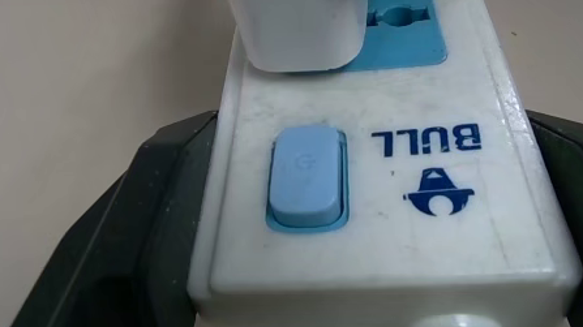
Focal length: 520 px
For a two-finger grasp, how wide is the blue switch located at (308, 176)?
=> Approx. 1.2 cm
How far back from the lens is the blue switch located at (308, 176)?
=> Approx. 8.3 cm
